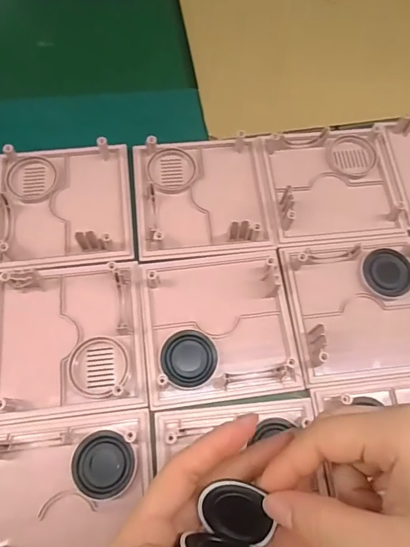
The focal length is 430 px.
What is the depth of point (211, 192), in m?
0.332
